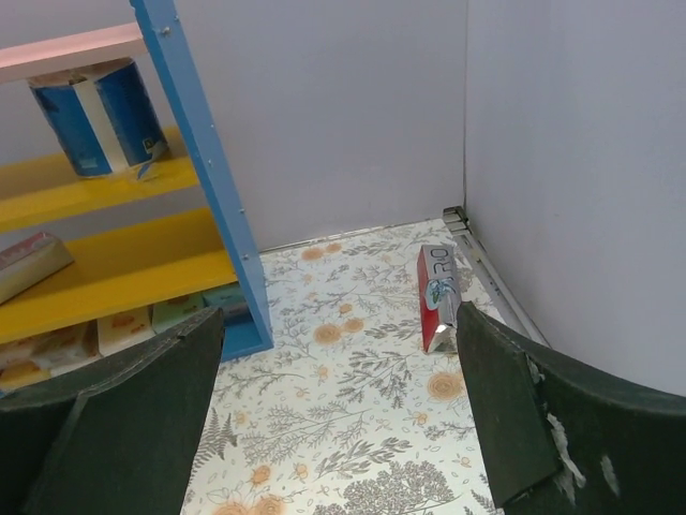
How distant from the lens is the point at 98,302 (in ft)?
1.673

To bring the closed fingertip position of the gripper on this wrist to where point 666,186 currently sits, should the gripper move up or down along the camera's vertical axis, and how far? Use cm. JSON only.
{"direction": "up", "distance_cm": 7.8}

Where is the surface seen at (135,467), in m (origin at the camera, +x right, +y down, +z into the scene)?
(-0.044, 0.043, 0.087)

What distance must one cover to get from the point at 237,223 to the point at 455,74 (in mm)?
426

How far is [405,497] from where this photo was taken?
1.367ft

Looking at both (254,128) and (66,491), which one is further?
(254,128)

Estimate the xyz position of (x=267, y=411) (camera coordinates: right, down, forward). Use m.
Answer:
(-0.094, 0.184, 0.519)

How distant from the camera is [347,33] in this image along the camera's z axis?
0.620 metres

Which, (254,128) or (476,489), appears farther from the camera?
(254,128)

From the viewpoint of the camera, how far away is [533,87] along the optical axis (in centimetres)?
48.5

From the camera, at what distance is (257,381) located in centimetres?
55.7

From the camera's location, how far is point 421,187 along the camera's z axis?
787 mm

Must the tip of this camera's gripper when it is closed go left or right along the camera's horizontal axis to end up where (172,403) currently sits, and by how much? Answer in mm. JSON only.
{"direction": "left", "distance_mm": 42}

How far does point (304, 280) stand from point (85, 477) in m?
0.641

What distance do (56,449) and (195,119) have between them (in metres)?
0.428

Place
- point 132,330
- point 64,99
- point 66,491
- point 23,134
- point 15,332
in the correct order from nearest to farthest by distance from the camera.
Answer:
point 66,491, point 64,99, point 15,332, point 132,330, point 23,134

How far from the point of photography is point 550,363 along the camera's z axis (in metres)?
0.094

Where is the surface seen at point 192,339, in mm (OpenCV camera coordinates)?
(-43, 22, 119)

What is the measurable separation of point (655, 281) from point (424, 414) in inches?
10.52

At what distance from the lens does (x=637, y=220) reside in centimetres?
36.0

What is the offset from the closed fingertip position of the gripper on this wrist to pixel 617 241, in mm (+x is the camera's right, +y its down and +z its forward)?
(259, -38, 242)

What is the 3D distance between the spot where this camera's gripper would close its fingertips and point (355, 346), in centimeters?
44.3

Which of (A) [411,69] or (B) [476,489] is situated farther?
(A) [411,69]

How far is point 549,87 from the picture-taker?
45.3cm

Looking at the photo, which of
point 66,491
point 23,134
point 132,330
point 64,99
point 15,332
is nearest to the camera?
point 66,491

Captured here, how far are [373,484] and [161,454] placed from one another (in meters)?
0.385

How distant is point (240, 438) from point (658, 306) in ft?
1.470
